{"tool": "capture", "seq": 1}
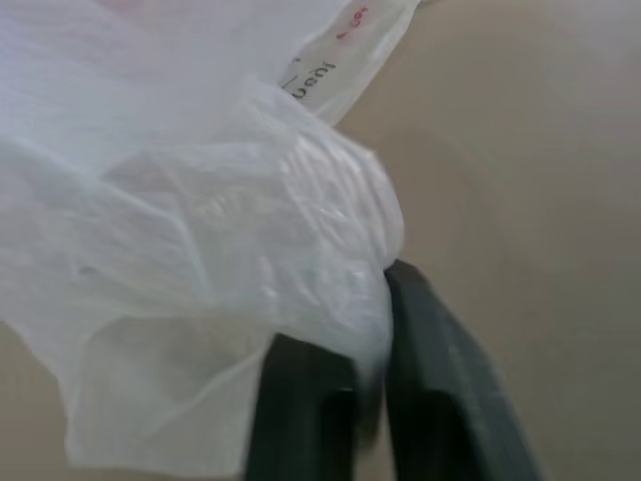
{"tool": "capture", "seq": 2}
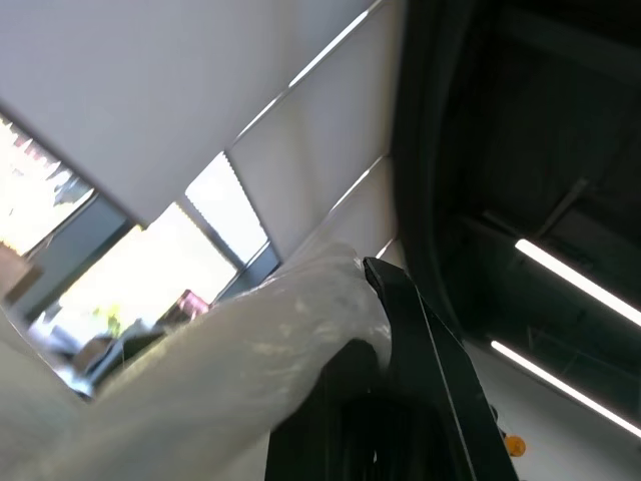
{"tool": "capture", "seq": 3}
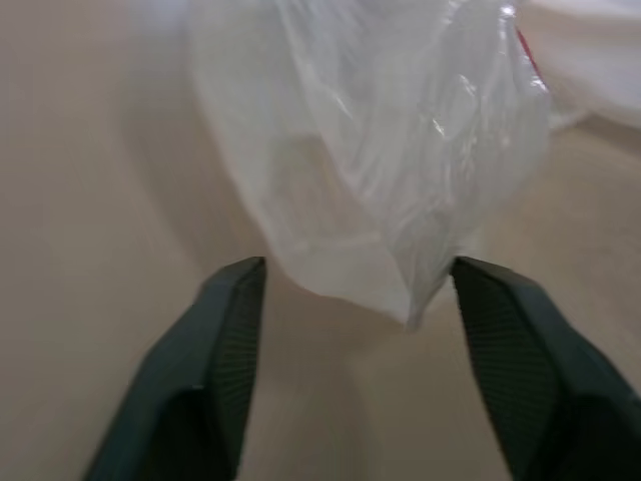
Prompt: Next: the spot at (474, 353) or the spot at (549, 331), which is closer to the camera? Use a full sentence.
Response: Between the spot at (549, 331) and the spot at (474, 353), the nearer to the camera turns out to be the spot at (549, 331).

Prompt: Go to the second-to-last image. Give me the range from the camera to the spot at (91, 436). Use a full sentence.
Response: The distance between the lens and the spot at (91, 436) is 3.0 inches.

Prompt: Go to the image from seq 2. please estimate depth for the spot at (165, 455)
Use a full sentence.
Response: The range from the camera to the spot at (165, 455) is 2.9 inches.

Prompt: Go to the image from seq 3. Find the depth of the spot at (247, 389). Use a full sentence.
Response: The distance between the camera and the spot at (247, 389) comes out to 2.9 inches.

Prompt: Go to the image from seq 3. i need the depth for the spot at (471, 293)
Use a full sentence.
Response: The estimated depth of the spot at (471, 293) from the camera is 3.5 inches.

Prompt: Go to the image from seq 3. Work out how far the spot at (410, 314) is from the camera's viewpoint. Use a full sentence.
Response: The spot at (410, 314) has a depth from the camera of 3.7 inches.

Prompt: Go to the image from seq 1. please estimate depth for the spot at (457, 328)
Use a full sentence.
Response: The depth at the spot at (457, 328) is 2.5 inches.

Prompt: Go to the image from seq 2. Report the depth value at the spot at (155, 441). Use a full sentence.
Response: Measured from the camera, the spot at (155, 441) is 2.9 inches away.

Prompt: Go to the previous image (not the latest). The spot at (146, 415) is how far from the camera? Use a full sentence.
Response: The spot at (146, 415) has a depth from the camera of 3.0 inches.

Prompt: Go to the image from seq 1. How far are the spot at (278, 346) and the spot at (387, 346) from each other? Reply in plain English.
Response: Straight-line distance, the spot at (278, 346) to the spot at (387, 346): 0.7 inches.

